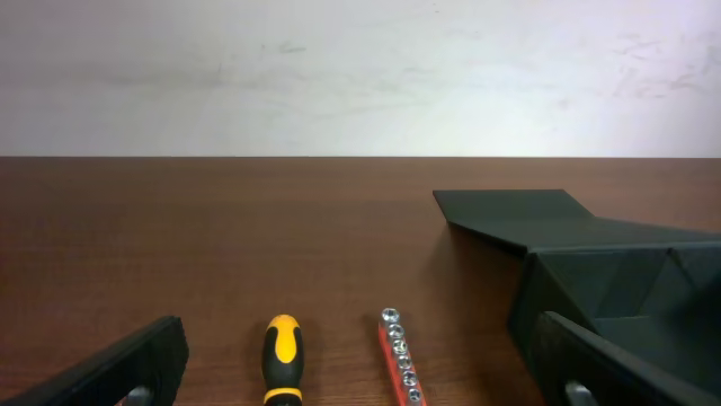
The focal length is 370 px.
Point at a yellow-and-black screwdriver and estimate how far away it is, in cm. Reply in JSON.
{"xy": [282, 365], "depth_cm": 25.2}
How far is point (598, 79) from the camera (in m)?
0.608
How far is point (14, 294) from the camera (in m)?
0.334
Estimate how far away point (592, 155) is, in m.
0.682
